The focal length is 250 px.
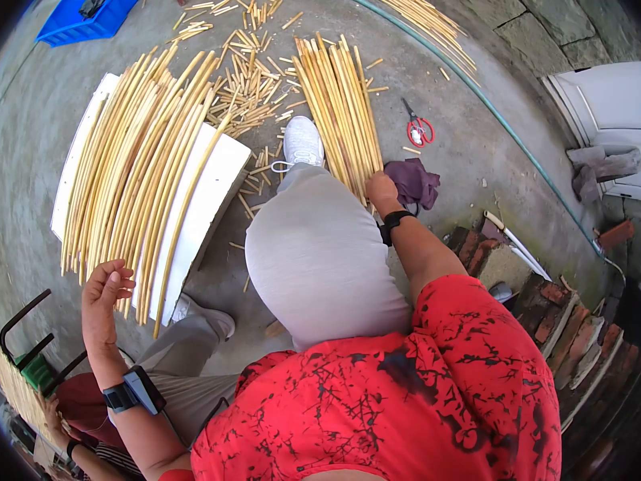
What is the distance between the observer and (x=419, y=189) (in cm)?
61.5

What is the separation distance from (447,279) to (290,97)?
579mm

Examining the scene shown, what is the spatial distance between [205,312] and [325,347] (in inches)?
20.82

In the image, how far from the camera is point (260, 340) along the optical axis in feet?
2.36

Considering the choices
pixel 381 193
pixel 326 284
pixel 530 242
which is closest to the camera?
pixel 326 284

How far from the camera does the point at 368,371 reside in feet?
0.56

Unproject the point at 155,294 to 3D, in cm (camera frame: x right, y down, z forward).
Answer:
(-32.9, 10.9, 40.4)

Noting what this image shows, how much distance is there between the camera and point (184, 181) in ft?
1.21

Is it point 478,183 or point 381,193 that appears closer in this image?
point 381,193

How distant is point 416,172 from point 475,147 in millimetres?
307

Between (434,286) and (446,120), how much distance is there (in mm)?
636

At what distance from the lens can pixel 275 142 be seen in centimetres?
59.4

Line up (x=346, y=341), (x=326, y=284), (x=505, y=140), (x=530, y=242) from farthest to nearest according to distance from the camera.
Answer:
(x=530, y=242) → (x=505, y=140) → (x=346, y=341) → (x=326, y=284)

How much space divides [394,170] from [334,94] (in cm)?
26.4

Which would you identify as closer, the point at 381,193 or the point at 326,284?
the point at 326,284

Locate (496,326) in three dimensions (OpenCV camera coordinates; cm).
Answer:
(14.5, 7.3, 15.7)

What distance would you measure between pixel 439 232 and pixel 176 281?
28.90 inches

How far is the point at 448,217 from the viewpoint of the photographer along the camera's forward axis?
710 millimetres

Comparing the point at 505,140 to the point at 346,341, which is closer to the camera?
the point at 346,341

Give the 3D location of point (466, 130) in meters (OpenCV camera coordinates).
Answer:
(0.489, -0.370, 0.661)

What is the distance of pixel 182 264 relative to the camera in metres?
0.41

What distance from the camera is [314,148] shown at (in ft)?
1.87

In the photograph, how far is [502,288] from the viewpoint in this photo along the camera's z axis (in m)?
0.53
